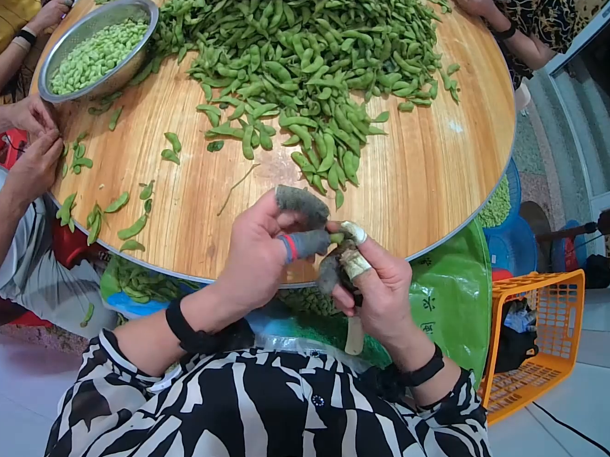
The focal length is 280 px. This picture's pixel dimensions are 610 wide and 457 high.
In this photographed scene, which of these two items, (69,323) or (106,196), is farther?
(69,323)

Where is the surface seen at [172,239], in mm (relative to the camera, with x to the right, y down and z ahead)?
(-171, 15, 335)

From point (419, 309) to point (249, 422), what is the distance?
0.427 meters

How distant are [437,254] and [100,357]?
1.944 ft

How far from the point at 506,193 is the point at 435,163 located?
67.7cm

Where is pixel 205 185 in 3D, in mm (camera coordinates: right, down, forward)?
(-129, -57, 352)

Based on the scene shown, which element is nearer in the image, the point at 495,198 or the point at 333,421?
the point at 333,421

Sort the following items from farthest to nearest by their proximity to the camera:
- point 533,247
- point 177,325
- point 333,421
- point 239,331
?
point 533,247 > point 239,331 > point 177,325 > point 333,421

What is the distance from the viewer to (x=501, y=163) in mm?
414

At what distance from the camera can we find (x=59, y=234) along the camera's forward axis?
1.953ft

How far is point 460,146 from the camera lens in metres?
0.408

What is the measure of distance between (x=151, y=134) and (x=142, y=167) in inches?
2.08

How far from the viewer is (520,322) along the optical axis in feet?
1.878

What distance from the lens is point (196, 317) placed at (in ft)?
0.803

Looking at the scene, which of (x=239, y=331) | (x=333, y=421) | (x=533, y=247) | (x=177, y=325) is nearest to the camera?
(x=333, y=421)

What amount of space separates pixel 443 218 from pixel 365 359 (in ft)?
0.760

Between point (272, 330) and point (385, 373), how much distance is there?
15.9 cm

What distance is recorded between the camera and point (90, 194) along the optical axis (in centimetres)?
32.9

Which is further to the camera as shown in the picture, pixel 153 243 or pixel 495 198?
pixel 495 198

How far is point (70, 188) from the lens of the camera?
1.070 ft

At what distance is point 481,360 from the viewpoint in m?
0.434

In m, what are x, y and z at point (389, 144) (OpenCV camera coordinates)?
(0.127, -0.122, 0.392)

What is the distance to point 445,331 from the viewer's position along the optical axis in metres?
0.481
